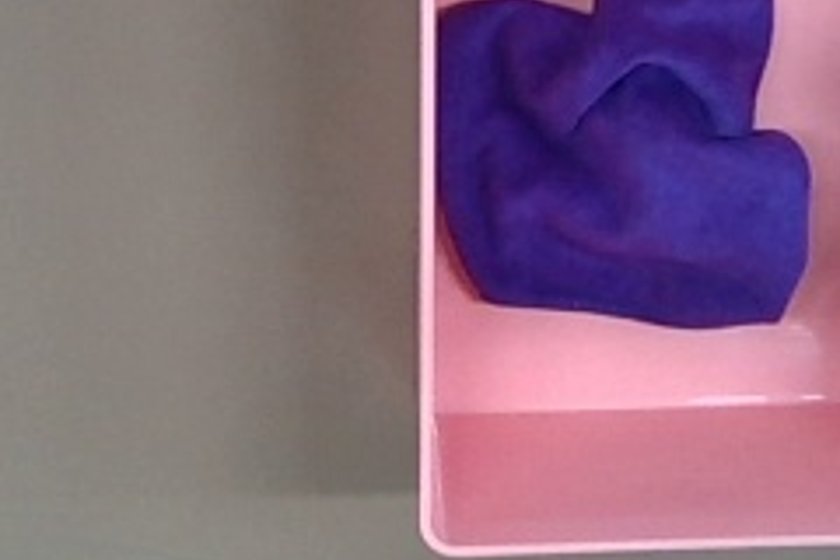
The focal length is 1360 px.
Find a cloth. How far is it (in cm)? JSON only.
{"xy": [614, 141], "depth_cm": 55.6}
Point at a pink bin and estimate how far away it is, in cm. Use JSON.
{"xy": [736, 509], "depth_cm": 55.1}
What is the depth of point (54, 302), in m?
0.611
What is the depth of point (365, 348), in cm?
61.9
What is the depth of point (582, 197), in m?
0.569
